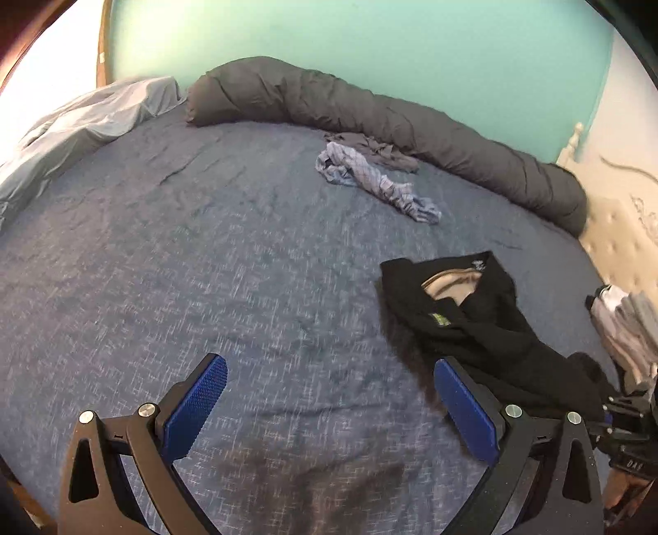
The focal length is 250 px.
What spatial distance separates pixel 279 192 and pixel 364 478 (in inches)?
18.26

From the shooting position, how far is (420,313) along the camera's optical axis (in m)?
0.27

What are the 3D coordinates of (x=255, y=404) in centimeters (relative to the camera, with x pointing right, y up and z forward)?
(-7.5, -12.3, 22.0)

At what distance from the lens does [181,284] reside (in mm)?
276

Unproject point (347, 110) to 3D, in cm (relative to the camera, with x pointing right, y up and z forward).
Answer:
(5.1, 54.5, 68.5)

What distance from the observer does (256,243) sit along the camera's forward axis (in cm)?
35.2

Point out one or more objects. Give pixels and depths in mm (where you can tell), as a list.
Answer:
- light blue pillow [82, 124]
- rolled dark grey duvet [370, 111]: 695 mm
- grey garment [382, 152]: 688 mm
- blue bed [205, 255]: 315 mm
- crumpled blue plaid cloth [370, 177]: 498 mm
- black garment [477, 325]

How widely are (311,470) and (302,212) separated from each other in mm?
381

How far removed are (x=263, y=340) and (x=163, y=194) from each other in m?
0.35

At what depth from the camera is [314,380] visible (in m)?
0.25

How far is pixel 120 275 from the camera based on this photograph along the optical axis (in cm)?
25.3

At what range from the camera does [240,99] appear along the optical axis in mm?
611

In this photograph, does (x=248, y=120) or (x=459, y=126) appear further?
(x=459, y=126)

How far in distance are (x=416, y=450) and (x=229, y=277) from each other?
0.30m

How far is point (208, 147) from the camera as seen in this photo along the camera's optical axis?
0.54 m

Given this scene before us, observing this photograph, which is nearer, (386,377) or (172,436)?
(172,436)

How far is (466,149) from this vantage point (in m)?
0.74

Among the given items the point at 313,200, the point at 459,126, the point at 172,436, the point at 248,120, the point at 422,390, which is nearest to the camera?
the point at 172,436
